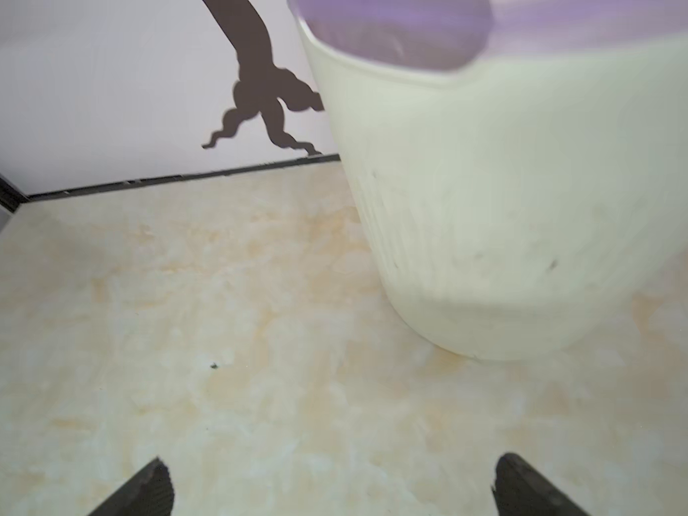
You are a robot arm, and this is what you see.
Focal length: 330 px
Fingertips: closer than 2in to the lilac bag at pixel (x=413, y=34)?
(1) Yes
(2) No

2

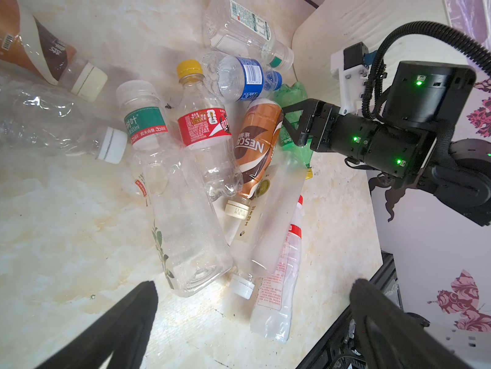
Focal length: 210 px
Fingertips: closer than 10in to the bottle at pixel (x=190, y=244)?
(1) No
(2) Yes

2

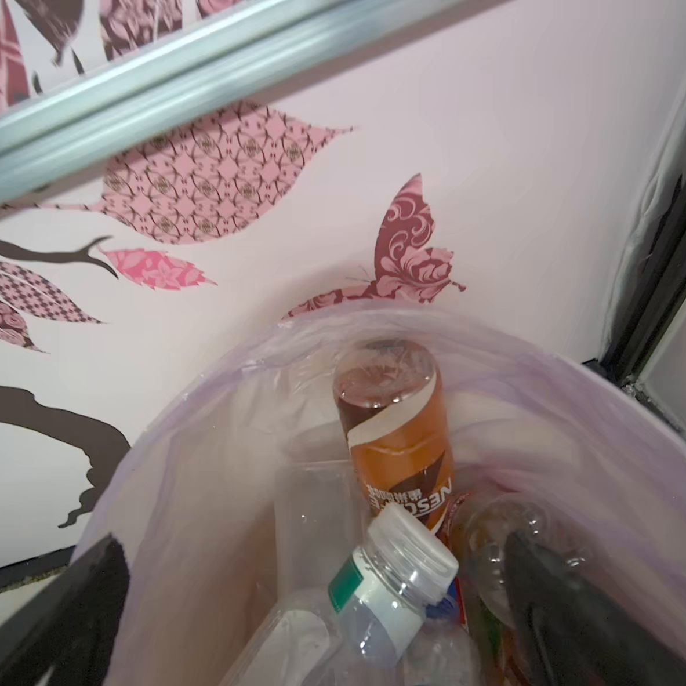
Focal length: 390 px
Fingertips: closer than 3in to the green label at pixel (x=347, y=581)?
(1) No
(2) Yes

1

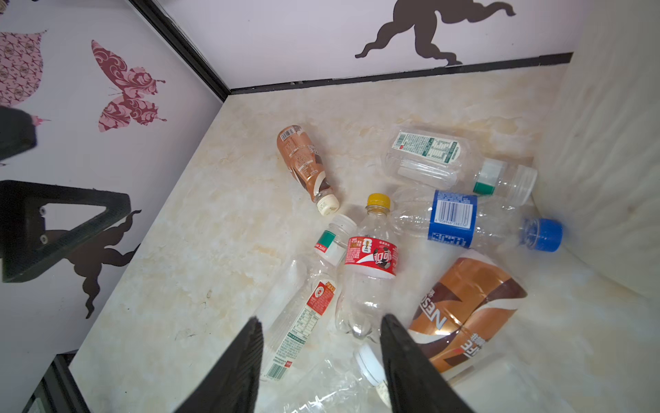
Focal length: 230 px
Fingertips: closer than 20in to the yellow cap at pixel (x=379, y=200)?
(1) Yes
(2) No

1

